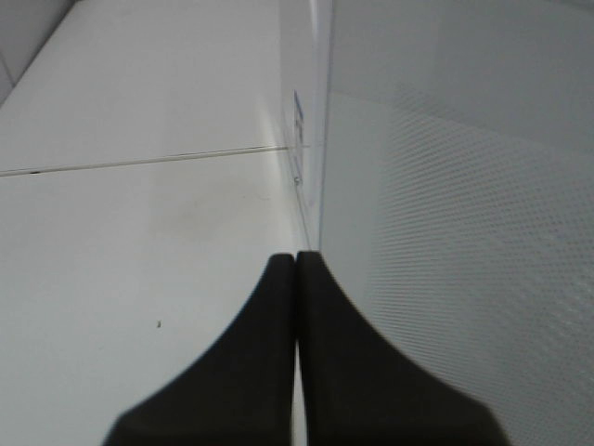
depth check: the surface at [494, 319] vs the surface at [285, 316], which is farther
The surface at [494, 319] is further.
Which is further off, the surface at [45, 127] or the surface at [579, 47]?
Farther: the surface at [45, 127]
Camera-wise, the surface at [368, 252] or the surface at [477, 230], which is closer?
the surface at [477, 230]
